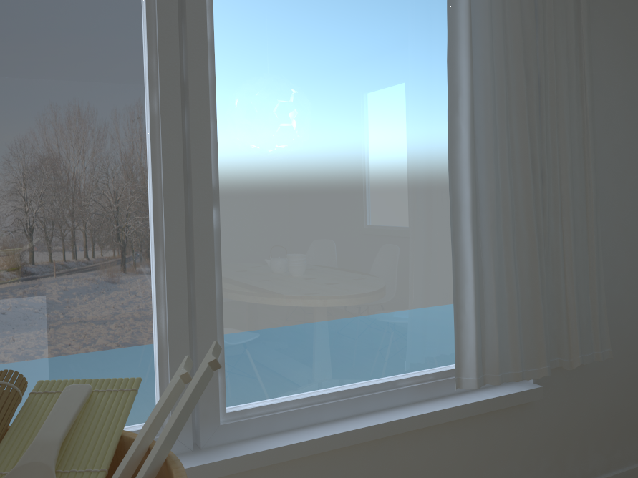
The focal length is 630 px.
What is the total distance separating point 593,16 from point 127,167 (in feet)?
6.65

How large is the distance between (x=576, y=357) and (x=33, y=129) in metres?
2.08

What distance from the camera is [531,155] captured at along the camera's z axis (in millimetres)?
2375

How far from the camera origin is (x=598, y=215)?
2611 millimetres

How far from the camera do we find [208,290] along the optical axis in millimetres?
1968

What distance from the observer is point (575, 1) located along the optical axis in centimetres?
251

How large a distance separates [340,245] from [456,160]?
53 cm

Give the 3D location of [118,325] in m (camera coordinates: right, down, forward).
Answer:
(-0.59, 0.26, 1.88)

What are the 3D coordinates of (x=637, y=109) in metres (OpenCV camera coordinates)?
(1.41, -0.57, 2.80)

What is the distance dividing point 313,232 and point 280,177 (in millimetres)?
221

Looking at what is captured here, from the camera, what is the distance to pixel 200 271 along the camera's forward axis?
195 centimetres

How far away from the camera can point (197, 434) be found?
2012 millimetres

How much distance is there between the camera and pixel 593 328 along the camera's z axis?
260 cm

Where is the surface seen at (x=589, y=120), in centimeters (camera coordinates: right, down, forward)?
(109, -48, 254)

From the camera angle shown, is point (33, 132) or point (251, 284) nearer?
point (33, 132)

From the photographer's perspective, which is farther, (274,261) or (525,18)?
(525,18)

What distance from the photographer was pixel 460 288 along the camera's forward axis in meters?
2.30

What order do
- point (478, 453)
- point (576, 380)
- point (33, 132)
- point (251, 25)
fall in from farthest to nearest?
point (576, 380) → point (478, 453) → point (251, 25) → point (33, 132)

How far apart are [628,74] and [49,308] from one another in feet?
8.20

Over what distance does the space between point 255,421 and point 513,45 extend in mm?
1624

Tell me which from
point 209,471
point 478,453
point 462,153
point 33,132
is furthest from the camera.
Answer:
point 478,453

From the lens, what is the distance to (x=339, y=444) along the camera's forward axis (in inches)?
82.2

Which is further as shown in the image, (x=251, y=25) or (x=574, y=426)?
(x=574, y=426)
